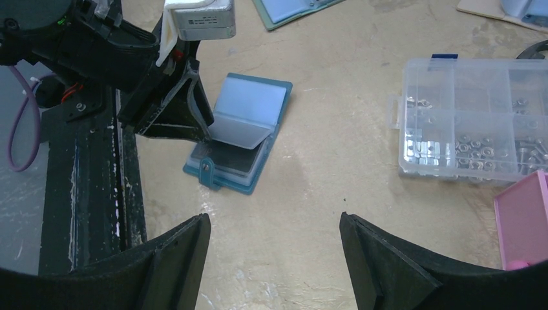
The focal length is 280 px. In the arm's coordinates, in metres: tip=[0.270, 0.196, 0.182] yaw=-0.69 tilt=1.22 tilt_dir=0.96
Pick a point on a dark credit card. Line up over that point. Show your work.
Dark credit card: pixel (232, 157)
Where the gripper would land: (308, 264)
Error right in the picture ≈ -0.083 m
Error up in the picture ≈ 0.123 m
Picture right, in the arm's axes = (cos(yaw), sin(yaw)) = (cos(-0.69), sin(-0.69)) = (0.771, -0.637)
Picture up, in the arm's axes = (-sin(yaw), cos(yaw)) = (0.637, 0.771)
Move = error right × picture right + error up × picture up = -0.083 × (0.771, -0.637) + 0.123 × (0.637, 0.771) = (0.014, 0.148) m
New position = tip + move = (0.270, 0.196) + (0.014, 0.148) = (0.284, 0.344) m
Distance to move = √(0.014² + 0.148²) = 0.149 m
Lined up before the move (within 0.02 m)? 0.149 ≥ 0.02, so no
